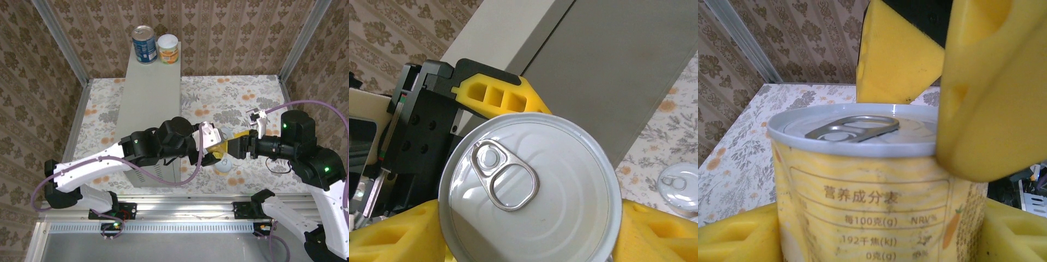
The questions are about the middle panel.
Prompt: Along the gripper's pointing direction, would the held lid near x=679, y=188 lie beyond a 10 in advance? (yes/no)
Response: No

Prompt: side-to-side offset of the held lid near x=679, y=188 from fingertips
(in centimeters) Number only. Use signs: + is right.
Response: 23.6

